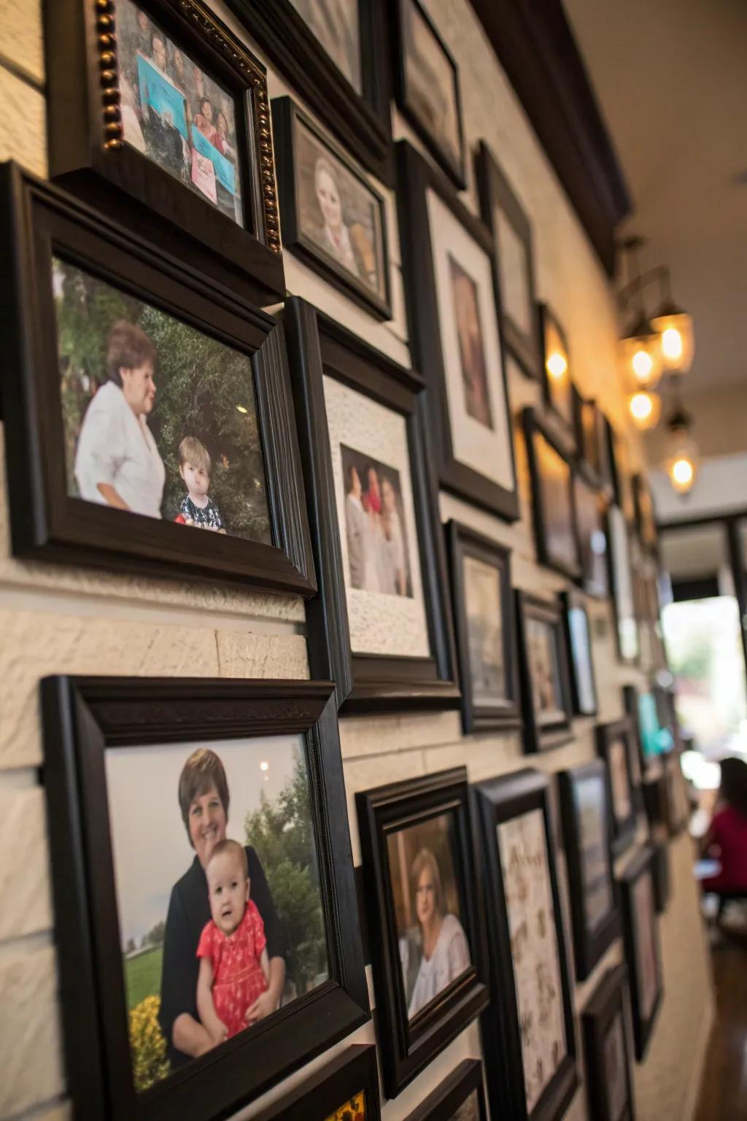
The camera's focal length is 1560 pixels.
<question>Determine whether the black picture frame at (322, 502) or point (246, 792) is closer to the camera.</question>
<answer>point (246, 792)</answer>
<question>What depth does the camera see point (60, 639) at? Use mm.</question>
<answer>approx. 977 mm</answer>
<question>please estimate depth for point (39, 609)
Use mm.</question>
<answer>approx. 967 mm</answer>
<question>How far does the camera sit from point (84, 768)? Use mm.</question>
<answer>approx. 951 mm</answer>
